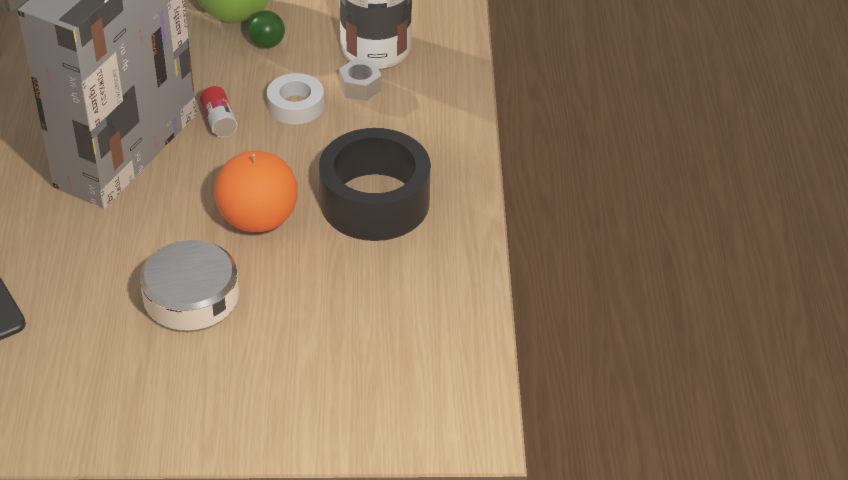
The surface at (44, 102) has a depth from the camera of 4.7 feet.
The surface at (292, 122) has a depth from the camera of 5.2 feet.
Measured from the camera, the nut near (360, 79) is 5.4 feet away.
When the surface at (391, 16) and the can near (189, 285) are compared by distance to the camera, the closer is the can near (189, 285).
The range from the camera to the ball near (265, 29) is 5.4 feet.
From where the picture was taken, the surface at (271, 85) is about 5.2 feet away.
